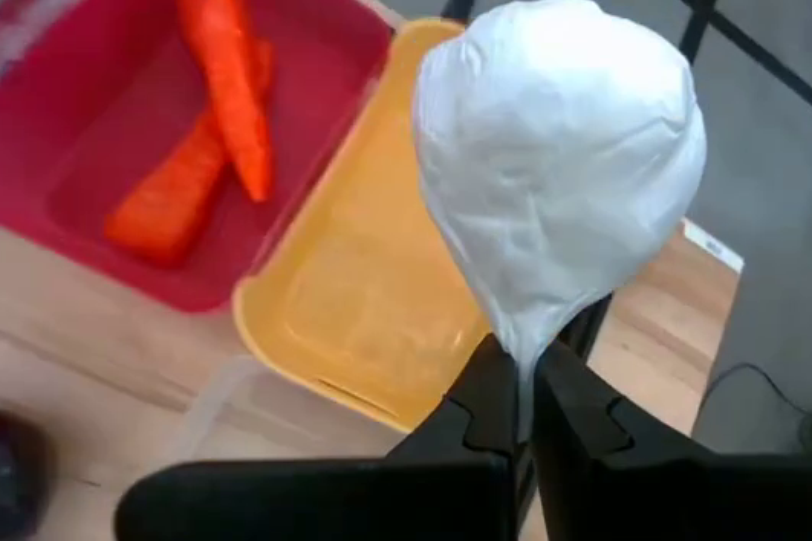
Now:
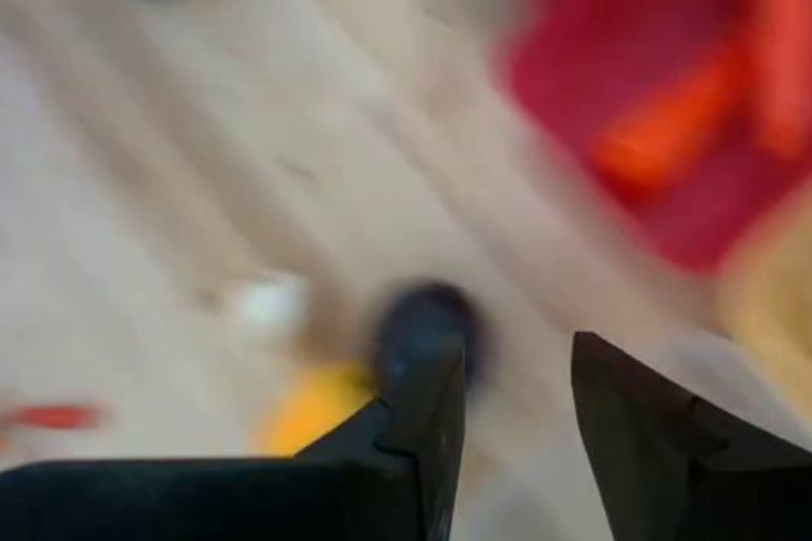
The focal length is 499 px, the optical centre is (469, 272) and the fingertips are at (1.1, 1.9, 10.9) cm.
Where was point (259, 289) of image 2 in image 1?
out of view
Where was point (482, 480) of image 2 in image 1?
out of view
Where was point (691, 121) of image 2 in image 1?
[195, 184]
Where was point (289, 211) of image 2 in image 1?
out of view
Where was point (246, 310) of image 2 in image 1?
out of view
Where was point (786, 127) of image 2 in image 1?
[251, 175]
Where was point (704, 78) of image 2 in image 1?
[196, 146]
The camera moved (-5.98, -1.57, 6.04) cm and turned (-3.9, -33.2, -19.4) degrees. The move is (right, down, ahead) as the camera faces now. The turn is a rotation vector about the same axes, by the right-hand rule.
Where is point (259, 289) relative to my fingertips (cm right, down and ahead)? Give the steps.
Same point in image 1: out of view, so can't triangulate
Depth by eye ≈ 26.0 cm
Right of the camera = (x - centre x) · depth / focal length = (259 - 469) · 26.0 / 499 = -10.9 cm
Down from the camera = (y - centre y) · depth / focal length = (289 - 272) · 26.0 / 499 = 0.9 cm
Offset = (right, down, depth) - fingertips = (-10.9, 0.9, 26.0) - (1.1, 1.9, 10.9) = (-12.0, -1.0, 15.1) cm
Is that point where the fingertips would close? no
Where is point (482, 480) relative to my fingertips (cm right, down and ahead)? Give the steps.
Same point in image 1: out of view, so can't triangulate
Depth by eye ≈ 26.1 cm
Right of the camera = (x - centre x) · depth / focal length = (482 - 469) · 26.1 / 499 = 0.7 cm
Down from the camera = (y - centre y) · depth / focal length = (480 - 272) · 26.1 / 499 = 10.9 cm
Offset = (right, down, depth) - fingertips = (0.7, 10.9, 26.1) - (1.1, 1.9, 10.9) = (-0.4, 9.0, 15.2) cm
Is that point where the fingertips would close? no
